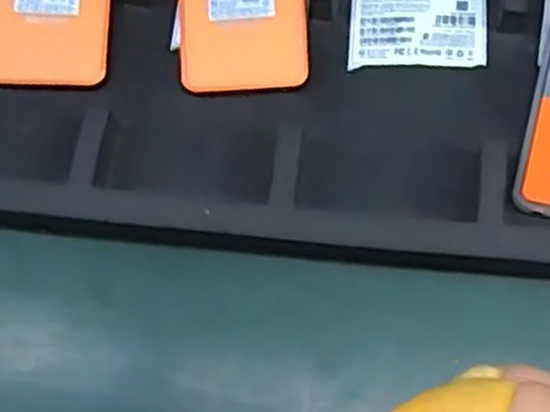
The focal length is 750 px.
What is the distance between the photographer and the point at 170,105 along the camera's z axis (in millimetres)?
473

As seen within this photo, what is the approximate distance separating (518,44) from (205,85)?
0.627 feet

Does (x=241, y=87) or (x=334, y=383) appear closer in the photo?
(x=334, y=383)

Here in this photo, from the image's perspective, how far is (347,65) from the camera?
469mm

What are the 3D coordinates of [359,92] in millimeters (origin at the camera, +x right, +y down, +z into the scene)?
(52, -68, 464)

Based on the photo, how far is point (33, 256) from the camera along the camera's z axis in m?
0.462

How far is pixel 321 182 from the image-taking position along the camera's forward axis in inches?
17.00

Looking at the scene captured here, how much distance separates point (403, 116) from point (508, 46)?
0.077 metres

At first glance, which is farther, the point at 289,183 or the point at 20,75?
the point at 20,75

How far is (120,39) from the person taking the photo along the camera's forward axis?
490mm

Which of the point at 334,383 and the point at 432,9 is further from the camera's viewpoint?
the point at 432,9

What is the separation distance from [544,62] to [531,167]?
0.226 feet

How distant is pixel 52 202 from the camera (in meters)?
0.436

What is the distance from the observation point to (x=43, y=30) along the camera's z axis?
0.491 metres

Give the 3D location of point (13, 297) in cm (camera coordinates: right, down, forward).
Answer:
(-15.1, 5.5, 45.4)

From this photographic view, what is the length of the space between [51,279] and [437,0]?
0.289m

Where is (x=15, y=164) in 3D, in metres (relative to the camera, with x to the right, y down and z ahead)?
(-0.147, -0.022, 0.453)

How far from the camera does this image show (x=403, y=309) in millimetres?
427

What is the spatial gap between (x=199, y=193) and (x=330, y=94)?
0.336 ft

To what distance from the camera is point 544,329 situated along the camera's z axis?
407 millimetres

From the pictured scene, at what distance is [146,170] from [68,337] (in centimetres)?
10.6
